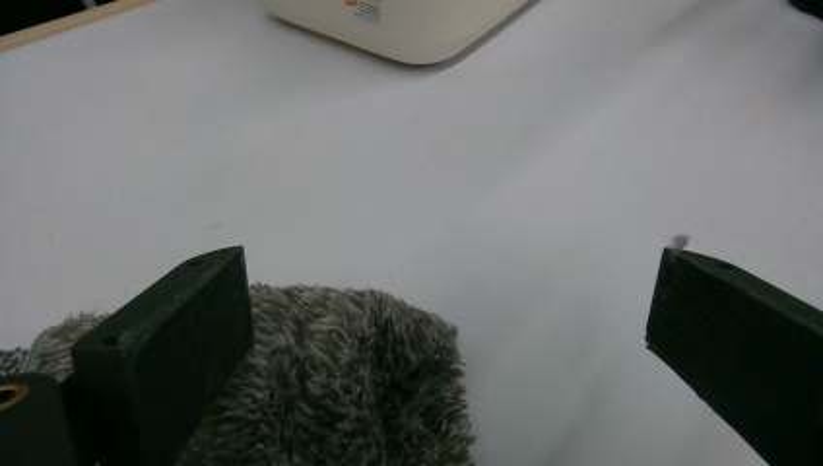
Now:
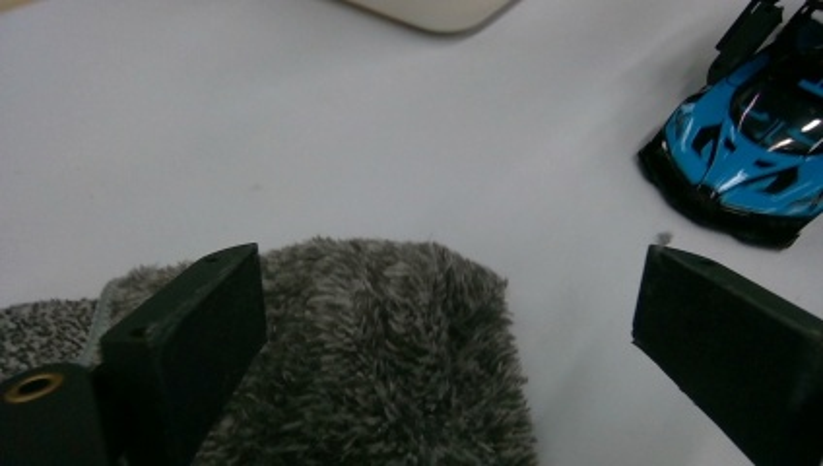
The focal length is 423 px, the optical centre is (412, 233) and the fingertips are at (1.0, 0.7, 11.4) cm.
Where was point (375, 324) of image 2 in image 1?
[290, 385]
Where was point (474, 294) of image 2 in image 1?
[416, 345]
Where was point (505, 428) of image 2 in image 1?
out of view
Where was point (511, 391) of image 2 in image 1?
[455, 453]
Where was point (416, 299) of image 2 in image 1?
[338, 357]
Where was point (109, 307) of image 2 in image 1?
[37, 359]
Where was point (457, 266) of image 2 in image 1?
[397, 316]
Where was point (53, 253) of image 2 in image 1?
out of view
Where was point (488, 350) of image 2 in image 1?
[434, 405]
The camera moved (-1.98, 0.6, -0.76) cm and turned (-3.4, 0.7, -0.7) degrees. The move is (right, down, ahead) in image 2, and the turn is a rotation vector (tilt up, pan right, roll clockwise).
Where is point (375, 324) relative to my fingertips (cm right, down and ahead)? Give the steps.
In image 1: (290, 385)
Lens distortion: small
With the camera's turn undone = (290, 385) rotated by (3.4, -0.7, 0.7) degrees = (285, 356)
Disparity in x = 285 - 375 = -90 px
Pixels from centre = 285 - 412 = -127 px
Depth = (focal length * move right - pixels from centre * move ahead) / disparity = (423 * (-1.98) - (-127) * (-0.76)) / (-90) = (-837.54 - 96.52) / (-90) = -934.06 / (-90) = 10.4 cm
Right of the camera = (x - centre x) * depth / focal length = (375 - 412) * 10.4 / 423 = -0.9 cm
Down from the camera = (y - centre y) * depth / focal length = (324 - 233) * 10.4 / 423 = 2.2 cm
Offset = (right, down, depth) - fingertips = (-0.9, 2.2, 10.4) - (1.0, 0.7, 11.4) = (-1.9, 1.5, -1.0) cm
Is that point where the fingertips would close? maybe
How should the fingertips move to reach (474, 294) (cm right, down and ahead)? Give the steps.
In image 1: (416, 345)
Lens distortion: small
With the camera's turn undone = (416, 345) rotated by (3.4, -0.7, 0.7) degrees = (410, 319)
Disparity in x = 410 - 474 = -64 px
Pixels from centre = 410 - 412 = -2 px
Depth = (focal length * move right - pixels from centre * move ahead) / disparity = (423 * (-1.98) - (-2) * (-0.76)) / (-64) = (-837.54 - 1.52) / (-64) = -839.06 / (-64) = 13.1 cm
Right of the camera = (x - centre x) * depth / focal length = (474 - 412) * 13.1 / 423 = 1.9 cm
Down from the camera = (y - centre y) * depth / focal length = (294 - 233) * 13.1 / 423 = 1.9 cm
Offset = (right, down, depth) - fingertips = (1.9, 1.9, 13.1) - (1.0, 0.7, 11.4) = (0.9, 1.2, 1.7) cm
Is that point where the fingertips would close? maybe
